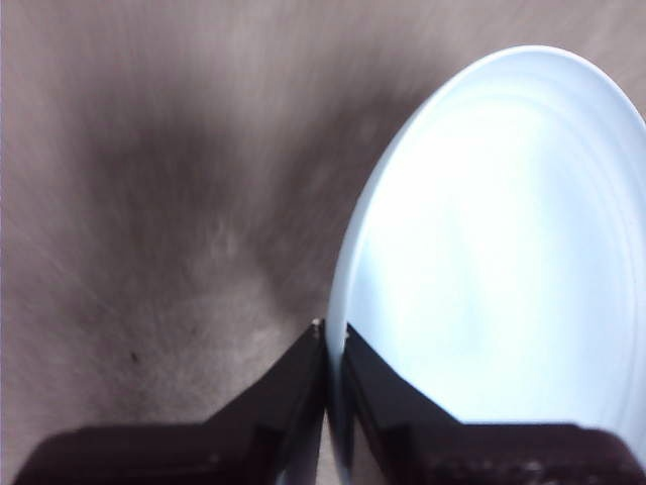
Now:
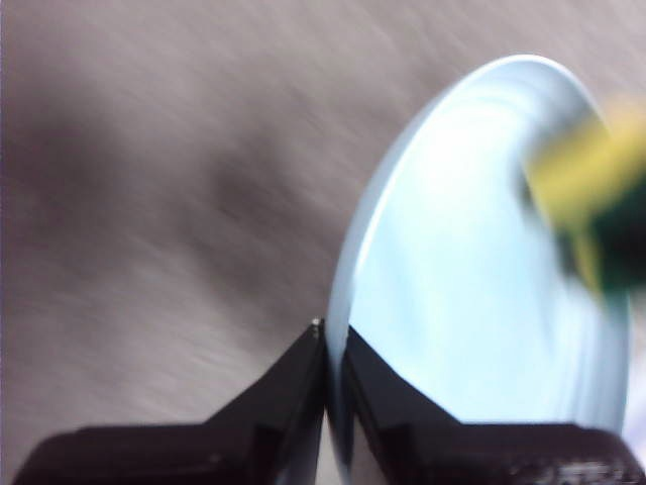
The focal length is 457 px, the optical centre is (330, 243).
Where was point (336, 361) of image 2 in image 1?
on the gripper
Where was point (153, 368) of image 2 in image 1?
hidden
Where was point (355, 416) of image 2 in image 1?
on the gripper
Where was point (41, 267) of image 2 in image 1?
[245, 308]
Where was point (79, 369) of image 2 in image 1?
hidden
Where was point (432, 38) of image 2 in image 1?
[627, 92]
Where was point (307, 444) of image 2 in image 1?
on the gripper
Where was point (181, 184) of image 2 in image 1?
hidden
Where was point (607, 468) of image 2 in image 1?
on the gripper
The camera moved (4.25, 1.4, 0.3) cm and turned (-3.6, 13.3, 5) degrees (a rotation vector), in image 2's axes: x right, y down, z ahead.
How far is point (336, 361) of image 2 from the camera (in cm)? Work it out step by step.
Same point in image 1: it moves with the camera, so can't triangulate
Depth by eye ≈ 11.3 cm
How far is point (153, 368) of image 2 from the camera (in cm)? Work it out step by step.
Same point in image 1: hidden, so can't triangulate
Depth by eye ≈ 23.0 cm
